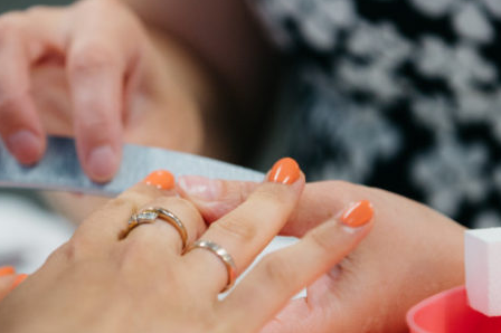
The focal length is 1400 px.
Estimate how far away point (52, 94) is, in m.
0.608
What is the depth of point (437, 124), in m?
0.677
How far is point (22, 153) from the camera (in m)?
0.541
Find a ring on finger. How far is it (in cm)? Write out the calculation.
Pixel: (154, 217)
Edges: (130, 217), (183, 226)
Apparent size = sqrt((183 - 130)^2 + (226 - 217)^2) = 54 px
True size: about 1.7 cm
Depth = focal length * true size / apparent size = 1400 * 1.7 / 54 = 44.1 cm
